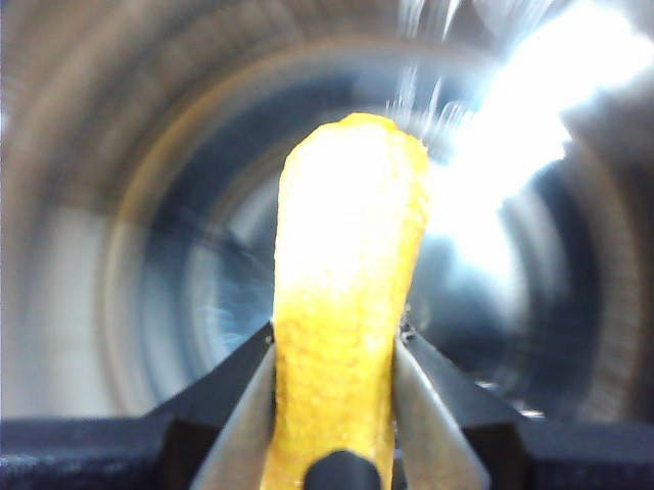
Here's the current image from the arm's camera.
Operator: Quick one: depth of the yellow corn @ (342, 307) (millimeters)? No need to be exact.
Robot: Approximately 107 millimeters.
Operator: Distance from camera: which is greater, pixel (250, 325) or pixel (402, 443)?
Robot: Pixel (250, 325).
Operator: the depth at pixel (639, 329) (millimeters)? No need to be exact.
Robot: Approximately 199 millimeters.
